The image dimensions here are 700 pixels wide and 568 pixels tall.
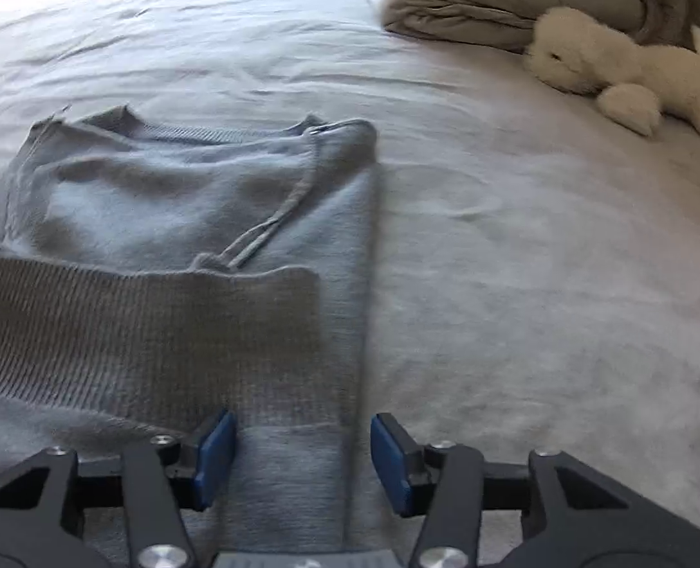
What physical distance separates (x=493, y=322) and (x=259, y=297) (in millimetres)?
113

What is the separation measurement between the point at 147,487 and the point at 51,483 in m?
0.02

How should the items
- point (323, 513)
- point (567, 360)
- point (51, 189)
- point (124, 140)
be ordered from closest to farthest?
point (323, 513) < point (567, 360) < point (51, 189) < point (124, 140)

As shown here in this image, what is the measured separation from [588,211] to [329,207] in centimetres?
19.3

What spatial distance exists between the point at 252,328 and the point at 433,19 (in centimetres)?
62.1

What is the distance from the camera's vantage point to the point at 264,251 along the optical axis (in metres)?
0.23

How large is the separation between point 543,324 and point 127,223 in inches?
8.57

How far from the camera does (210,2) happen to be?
2.540 feet

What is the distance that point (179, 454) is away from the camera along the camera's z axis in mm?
92

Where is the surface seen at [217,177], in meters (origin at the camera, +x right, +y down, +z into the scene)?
(-0.073, -0.060, 0.254)

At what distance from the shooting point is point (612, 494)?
0.07 m

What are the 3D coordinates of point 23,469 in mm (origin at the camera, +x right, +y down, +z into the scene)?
(-60, 34, 68)

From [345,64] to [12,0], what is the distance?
4.764ft

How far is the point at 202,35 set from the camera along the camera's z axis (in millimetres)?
577

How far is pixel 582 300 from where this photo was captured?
242 millimetres

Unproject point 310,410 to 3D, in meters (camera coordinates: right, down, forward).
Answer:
(-0.013, 0.042, 0.155)

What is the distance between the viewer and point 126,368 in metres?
0.15

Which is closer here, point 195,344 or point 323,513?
point 323,513

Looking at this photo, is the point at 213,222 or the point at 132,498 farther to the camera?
the point at 213,222

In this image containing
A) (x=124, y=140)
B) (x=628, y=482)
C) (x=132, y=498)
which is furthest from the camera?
(x=124, y=140)

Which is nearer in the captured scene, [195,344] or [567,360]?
[195,344]

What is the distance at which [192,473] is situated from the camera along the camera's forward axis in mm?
87

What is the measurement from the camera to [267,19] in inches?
26.14
